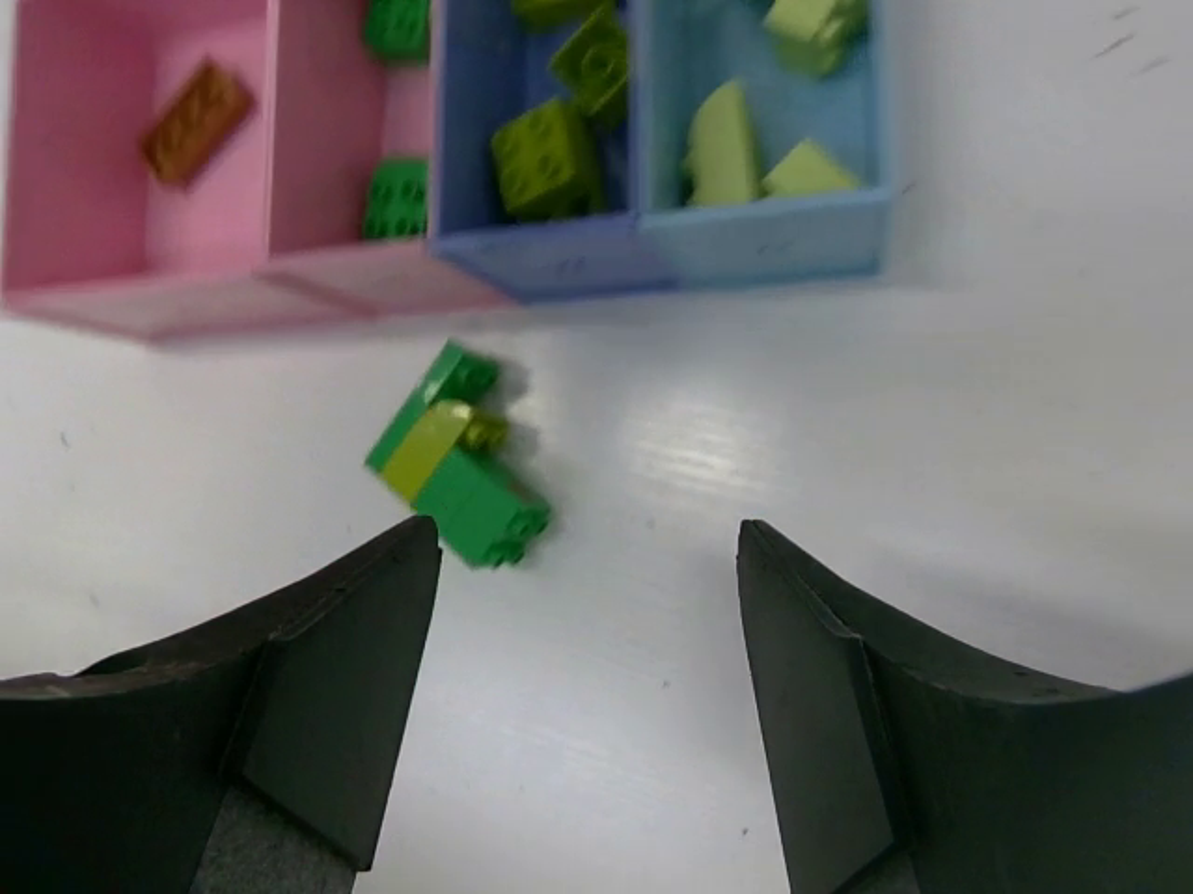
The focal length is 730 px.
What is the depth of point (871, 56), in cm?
27.3
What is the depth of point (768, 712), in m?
0.118
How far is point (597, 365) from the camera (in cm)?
30.3
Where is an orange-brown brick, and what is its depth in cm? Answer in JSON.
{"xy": [213, 103], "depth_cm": 36.6}
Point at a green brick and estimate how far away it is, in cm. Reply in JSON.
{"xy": [545, 153], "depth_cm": 26.6}
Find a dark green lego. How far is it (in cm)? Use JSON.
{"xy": [589, 64], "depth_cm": 29.1}
